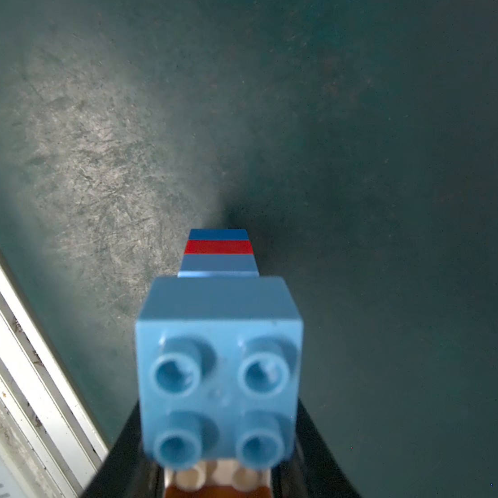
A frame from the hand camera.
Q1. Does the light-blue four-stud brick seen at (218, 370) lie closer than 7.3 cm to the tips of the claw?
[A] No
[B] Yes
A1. B

